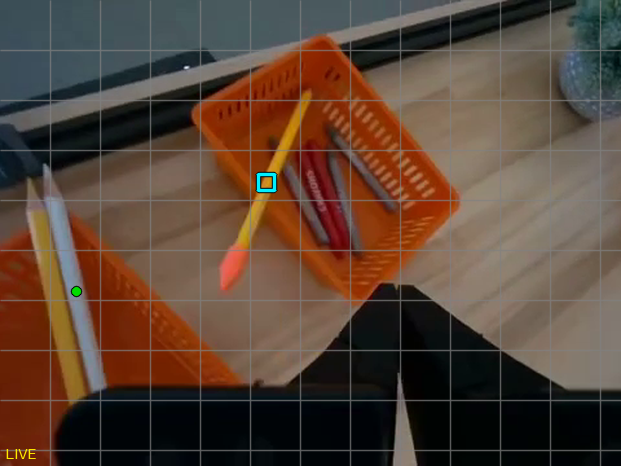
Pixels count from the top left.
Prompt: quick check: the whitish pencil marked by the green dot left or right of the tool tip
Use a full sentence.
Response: To line up with the whitish pencil marked by the green dot, the gripper must shift left.

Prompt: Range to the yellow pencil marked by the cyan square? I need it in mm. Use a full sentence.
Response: Judging by eye, the yellow pencil marked by the cyan square is 261 mm from the camera.

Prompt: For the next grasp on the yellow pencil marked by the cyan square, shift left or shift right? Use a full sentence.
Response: For alignment with the yellow pencil marked by the cyan square, the direction of travel is left.

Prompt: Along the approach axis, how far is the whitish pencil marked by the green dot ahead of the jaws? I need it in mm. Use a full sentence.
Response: Ignoring sideways offset, the whitish pencil marked by the green dot is ahead of the fingertips along the tool axis by 83 mm.

